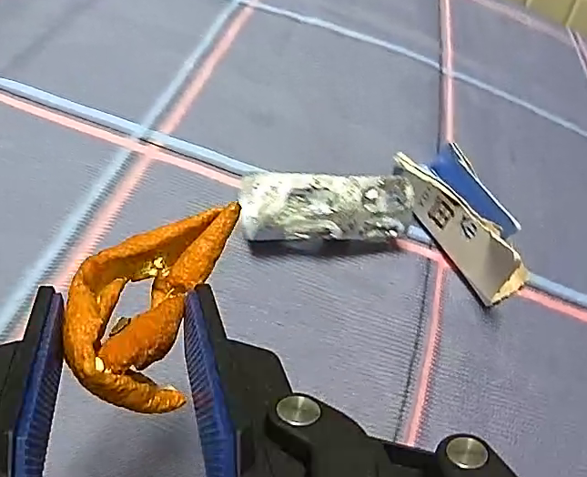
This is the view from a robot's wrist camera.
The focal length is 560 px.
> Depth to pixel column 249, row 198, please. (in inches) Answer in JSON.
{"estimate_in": 9.7}
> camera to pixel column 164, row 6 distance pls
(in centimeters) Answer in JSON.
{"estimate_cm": 34.4}
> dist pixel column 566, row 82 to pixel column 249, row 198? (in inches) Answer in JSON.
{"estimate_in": 13.3}
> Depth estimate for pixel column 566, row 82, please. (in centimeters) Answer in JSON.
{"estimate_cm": 43.1}
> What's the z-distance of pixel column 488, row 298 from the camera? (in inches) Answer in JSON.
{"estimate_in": 9.9}
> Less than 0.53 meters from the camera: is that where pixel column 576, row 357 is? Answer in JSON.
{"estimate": true}
